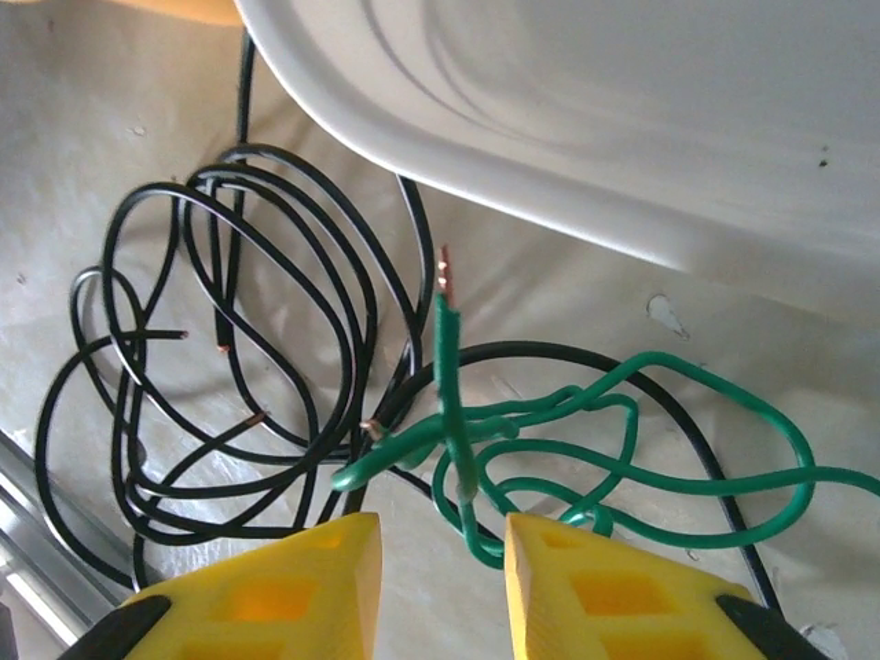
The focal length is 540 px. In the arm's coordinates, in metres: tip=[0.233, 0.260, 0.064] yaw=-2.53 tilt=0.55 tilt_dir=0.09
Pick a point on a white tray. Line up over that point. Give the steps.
White tray: pixel (697, 138)
Going straight down, the gripper lands at: (535, 441)
Offset right in the image ≈ 0.032 m
Offset up in the image ≈ 0.072 m
Image right, in the arm's axes = (cos(yaw), sin(yaw)) = (cos(-2.53), sin(-2.53)) = (-0.819, -0.574)
Image up, in the arm's axes = (-sin(yaw), cos(yaw)) = (0.574, -0.819)
Move = offset right * image right + offset up * image up = 0.032 * (-0.819, -0.574) + 0.072 * (0.574, -0.819) = (0.015, -0.077) m
New position = tip + move = (0.233, 0.260) + (0.015, -0.077) = (0.248, 0.183) m
Length of the move = sqrt(0.015^2 + (-0.077)^2) = 0.078 m
Already lined up (within 0.02 m)? 0.078 >= 0.02, so no
